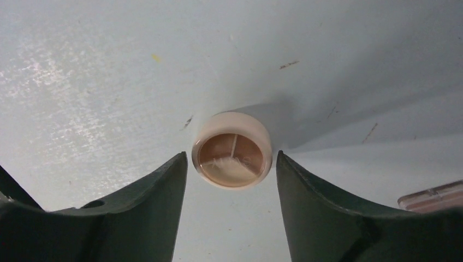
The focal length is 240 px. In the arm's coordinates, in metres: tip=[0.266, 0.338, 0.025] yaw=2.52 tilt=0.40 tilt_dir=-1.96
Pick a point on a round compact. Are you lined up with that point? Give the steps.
Round compact: pixel (232, 147)
Spot straight below the gripper: (230, 157)
Error right in the image ≈ 0.002 m
Error up in the image ≈ 0.011 m
Image right, in the arm's axes = (cos(yaw), sin(yaw)) = (cos(2.52), sin(2.52)) = (-0.813, 0.582)
Image up, in the arm's axes = (-sin(yaw), cos(yaw)) = (-0.582, -0.813)
Move = error right × image right + error up × image up = 0.002 × (-0.813, 0.582) + 0.011 × (-0.582, -0.813) = (-0.008, -0.008) m
Goal = tip + move = (0.266, 0.338) + (-0.008, -0.008) = (0.258, 0.330) m
Distance to move = √((-0.008)² + (-0.008)²) = 0.011 m
Lined up (within 0.02 m)? 0.011 < 0.02, so yes
